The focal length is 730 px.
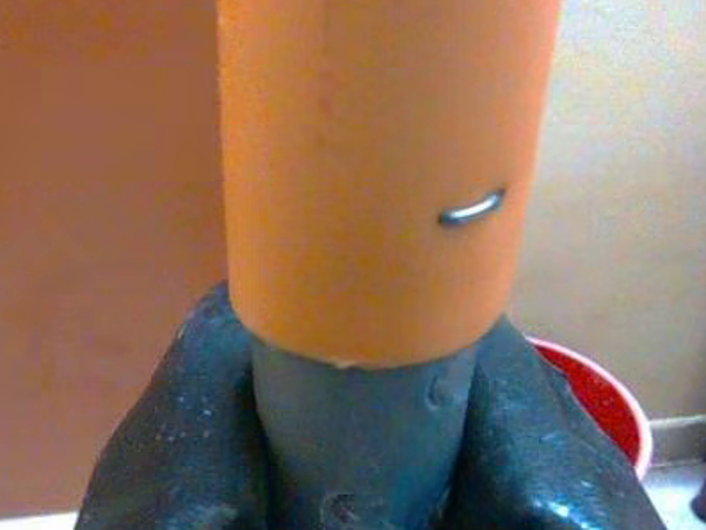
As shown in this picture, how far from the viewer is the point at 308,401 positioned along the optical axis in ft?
0.20

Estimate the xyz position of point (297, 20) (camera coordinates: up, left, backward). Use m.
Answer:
(0.018, 0.004, -0.055)

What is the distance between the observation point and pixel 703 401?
1.10 m

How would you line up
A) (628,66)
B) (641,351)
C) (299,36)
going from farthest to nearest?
(641,351) → (628,66) → (299,36)

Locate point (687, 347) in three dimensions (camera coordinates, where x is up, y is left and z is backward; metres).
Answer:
(-0.111, -0.443, -1.017)

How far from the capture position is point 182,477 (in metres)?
0.06

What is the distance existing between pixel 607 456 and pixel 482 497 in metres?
0.01

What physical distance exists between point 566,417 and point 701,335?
1.04m

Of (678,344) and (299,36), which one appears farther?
(678,344)

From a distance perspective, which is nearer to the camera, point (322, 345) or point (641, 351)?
point (322, 345)

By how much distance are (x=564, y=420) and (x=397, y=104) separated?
33 mm

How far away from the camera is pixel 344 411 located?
0.06 meters

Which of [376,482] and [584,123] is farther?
[584,123]

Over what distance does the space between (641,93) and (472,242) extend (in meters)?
0.80

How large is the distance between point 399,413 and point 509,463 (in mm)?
11

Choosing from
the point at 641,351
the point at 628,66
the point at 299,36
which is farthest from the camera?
the point at 641,351

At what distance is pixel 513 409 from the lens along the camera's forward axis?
6.9 cm

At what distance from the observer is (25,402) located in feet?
2.76

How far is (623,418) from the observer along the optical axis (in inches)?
32.04

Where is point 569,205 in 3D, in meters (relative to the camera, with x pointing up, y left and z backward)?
(0.066, -0.239, -0.838)

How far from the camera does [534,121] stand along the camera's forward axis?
6.1 cm

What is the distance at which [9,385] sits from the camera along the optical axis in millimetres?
822
